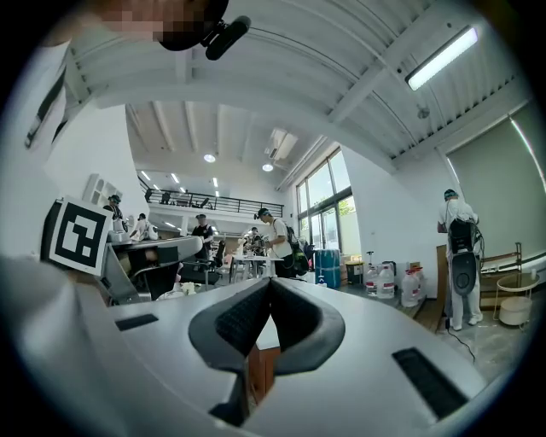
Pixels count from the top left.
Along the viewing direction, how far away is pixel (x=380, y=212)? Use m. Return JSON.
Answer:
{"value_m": 2.36}
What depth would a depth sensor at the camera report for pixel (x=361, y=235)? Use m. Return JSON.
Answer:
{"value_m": 2.78}
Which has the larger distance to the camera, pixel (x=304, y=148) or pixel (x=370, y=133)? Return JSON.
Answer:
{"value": "pixel (x=304, y=148)"}
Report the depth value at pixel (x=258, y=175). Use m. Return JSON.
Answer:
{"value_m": 6.95}
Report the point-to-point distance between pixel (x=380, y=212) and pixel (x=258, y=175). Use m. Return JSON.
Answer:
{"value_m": 6.03}
